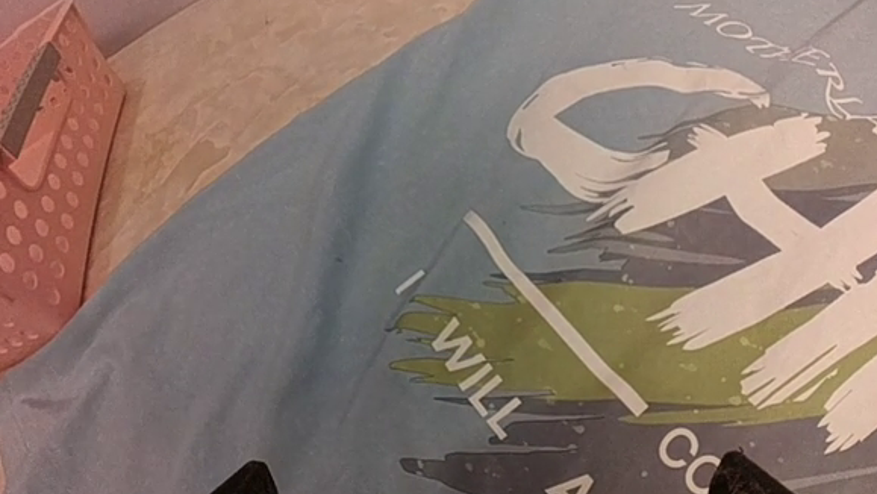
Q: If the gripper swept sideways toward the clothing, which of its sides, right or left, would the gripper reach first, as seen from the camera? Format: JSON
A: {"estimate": "left"}
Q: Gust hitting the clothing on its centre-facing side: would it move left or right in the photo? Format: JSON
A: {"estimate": "right"}
